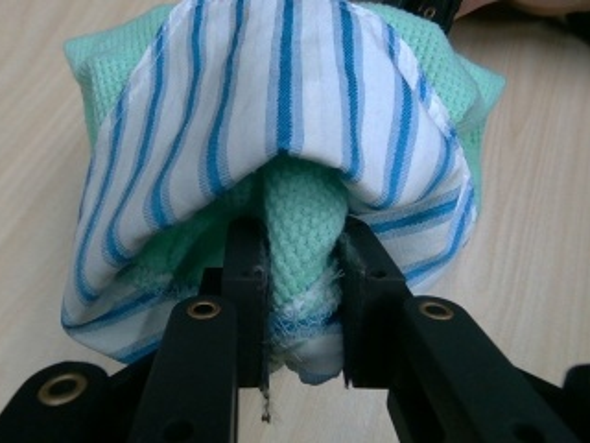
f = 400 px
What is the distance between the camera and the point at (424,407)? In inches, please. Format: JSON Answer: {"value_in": 2.7}
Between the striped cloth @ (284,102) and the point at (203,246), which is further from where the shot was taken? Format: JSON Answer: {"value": "point at (203,246)"}
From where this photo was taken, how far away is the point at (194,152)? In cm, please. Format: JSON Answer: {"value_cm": 7.8}
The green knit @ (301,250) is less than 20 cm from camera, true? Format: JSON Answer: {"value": true}
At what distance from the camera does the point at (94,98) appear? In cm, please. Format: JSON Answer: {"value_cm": 10.0}
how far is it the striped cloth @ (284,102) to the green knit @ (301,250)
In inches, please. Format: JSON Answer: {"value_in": 1.2}
